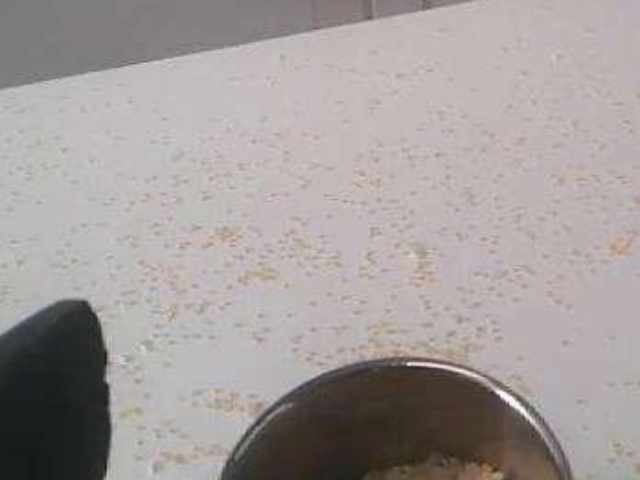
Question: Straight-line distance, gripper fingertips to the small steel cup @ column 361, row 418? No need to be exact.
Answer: My estimate: 86 mm.

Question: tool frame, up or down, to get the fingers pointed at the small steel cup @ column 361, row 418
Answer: You'd move down.

